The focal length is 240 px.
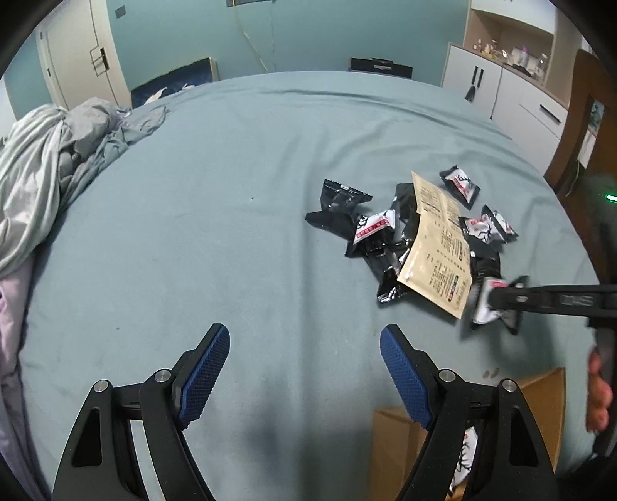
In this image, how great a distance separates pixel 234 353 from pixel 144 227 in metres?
0.219

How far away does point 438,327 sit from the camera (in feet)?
0.654

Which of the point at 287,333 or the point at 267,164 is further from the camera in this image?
the point at 267,164

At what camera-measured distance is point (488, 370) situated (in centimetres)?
17.1

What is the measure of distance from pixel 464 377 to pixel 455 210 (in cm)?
20.6

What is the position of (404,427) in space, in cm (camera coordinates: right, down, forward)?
(5.7, 9.5, 10.5)

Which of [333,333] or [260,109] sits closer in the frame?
[333,333]

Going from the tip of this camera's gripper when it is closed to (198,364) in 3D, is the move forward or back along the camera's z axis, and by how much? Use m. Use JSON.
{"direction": "back", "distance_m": 0.051}

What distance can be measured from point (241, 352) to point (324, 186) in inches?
7.74

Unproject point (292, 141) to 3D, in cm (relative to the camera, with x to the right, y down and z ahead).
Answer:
(-2.3, -20.0, 35.4)

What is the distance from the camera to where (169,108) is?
0.519 meters

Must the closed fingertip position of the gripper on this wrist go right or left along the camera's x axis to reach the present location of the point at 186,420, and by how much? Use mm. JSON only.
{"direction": "left", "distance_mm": 40}

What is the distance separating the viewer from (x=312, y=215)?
25.6 cm

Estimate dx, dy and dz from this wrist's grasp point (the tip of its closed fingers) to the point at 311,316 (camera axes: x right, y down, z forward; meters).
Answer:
(0.004, 0.012, 0.078)

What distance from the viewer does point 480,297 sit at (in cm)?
17.3

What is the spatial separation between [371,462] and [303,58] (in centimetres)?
181.7

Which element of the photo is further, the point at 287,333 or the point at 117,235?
the point at 117,235

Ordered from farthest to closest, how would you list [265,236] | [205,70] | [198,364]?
[205,70]
[265,236]
[198,364]

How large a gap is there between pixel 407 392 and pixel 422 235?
0.165 meters

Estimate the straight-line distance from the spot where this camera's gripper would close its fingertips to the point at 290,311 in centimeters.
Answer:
8.2

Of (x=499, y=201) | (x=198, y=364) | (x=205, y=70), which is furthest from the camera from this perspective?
(x=205, y=70)

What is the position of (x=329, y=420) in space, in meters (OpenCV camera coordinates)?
(0.019, 0.128, 0.162)

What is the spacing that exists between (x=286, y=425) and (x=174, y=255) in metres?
0.211

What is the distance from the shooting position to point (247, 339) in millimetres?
197

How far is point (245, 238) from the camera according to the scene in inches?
9.97

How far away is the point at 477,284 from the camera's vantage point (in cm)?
22.0

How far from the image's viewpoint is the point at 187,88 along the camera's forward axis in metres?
1.046
